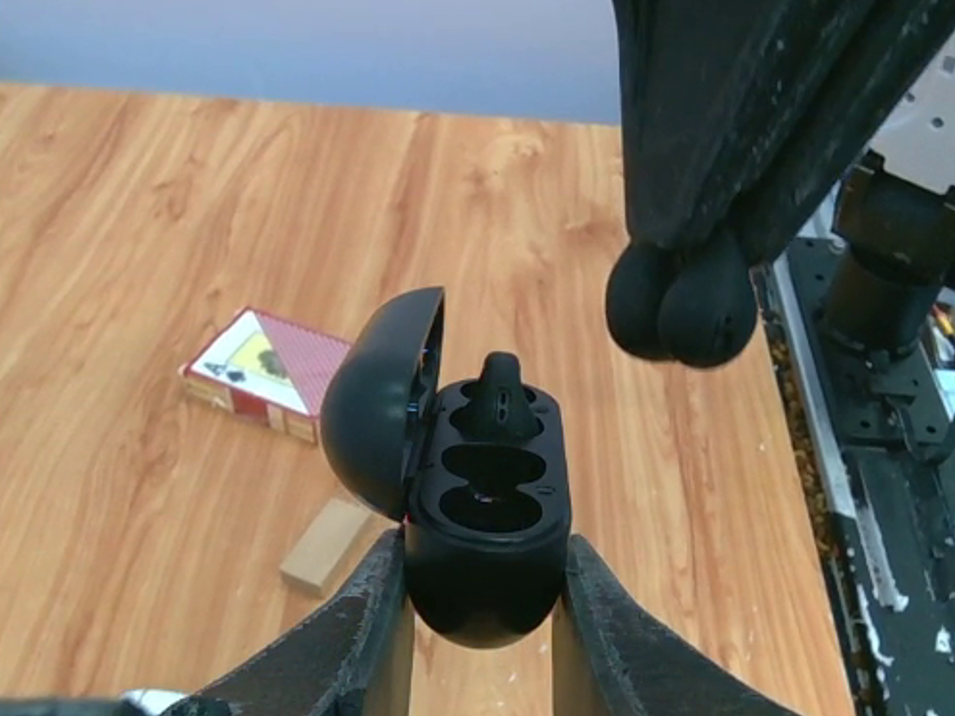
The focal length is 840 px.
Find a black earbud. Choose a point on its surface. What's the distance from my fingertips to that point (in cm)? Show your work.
Where the fingertips would meet: pixel (487, 547), depth: about 14.9 cm
Black earbud: pixel (682, 307), depth: about 10.4 cm
Ahead = object depth - fingertip depth = 10.4 - 14.9 = -4.5 cm
Right of the fingertips: about 2.5 cm
Down from the fingertips: about -3.5 cm
Distance = sqrt(ahead^2 + right^2 + down^2) = sqrt((-4.5)^2 + 2.5^2 + (-3.5)^2) = 6.2 cm
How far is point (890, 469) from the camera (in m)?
0.49
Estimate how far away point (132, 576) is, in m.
0.41
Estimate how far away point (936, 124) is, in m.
0.41
